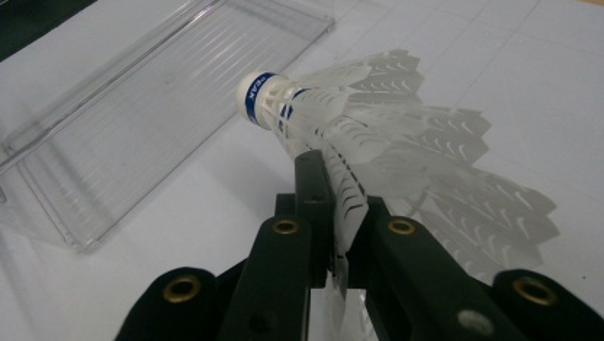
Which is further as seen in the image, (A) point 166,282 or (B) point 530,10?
(B) point 530,10

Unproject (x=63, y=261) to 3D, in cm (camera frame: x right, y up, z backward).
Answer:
(-14.7, -5.6, -19.2)

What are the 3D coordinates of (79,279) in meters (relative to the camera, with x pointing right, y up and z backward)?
(-0.132, -0.064, -0.184)

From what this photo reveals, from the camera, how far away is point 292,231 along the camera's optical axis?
72mm

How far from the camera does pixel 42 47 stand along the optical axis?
32.3 centimetres

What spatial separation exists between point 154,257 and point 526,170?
21.4cm

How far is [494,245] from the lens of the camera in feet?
0.494

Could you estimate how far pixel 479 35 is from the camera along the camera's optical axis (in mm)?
228

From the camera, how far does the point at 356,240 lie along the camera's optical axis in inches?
3.10

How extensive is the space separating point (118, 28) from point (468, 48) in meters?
0.324

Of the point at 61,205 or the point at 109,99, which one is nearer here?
the point at 61,205

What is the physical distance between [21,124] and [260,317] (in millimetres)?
326

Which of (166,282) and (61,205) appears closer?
(166,282)

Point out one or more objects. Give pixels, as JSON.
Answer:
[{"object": "shuttlecock", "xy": [356, 132]}, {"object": "clear plastic tray", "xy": [138, 119]}]

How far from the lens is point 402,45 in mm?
236

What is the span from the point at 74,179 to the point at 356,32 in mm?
239

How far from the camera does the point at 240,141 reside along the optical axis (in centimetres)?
21.5

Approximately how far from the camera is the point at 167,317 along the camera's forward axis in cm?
5.1
